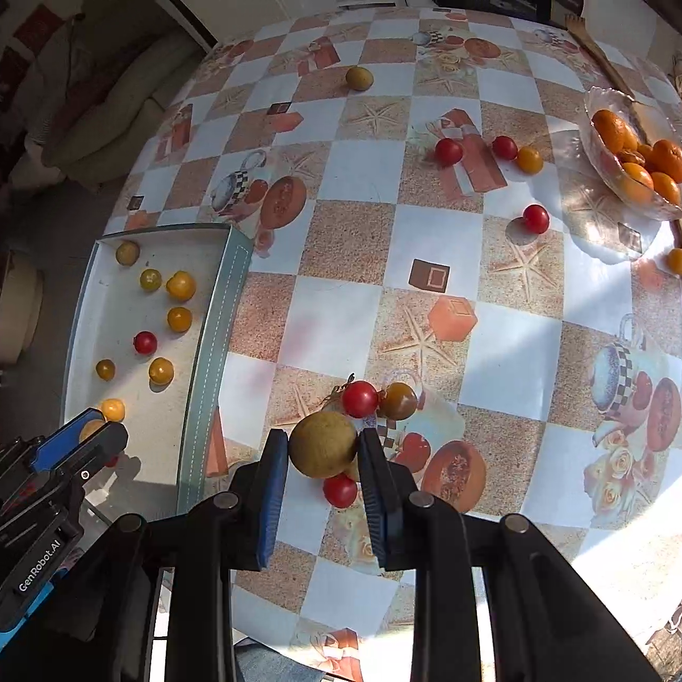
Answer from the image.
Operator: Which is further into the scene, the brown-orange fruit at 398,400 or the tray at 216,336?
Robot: Looks like the tray.
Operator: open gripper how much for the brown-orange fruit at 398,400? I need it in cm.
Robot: The brown-orange fruit at 398,400: about 2.3 centimetres.
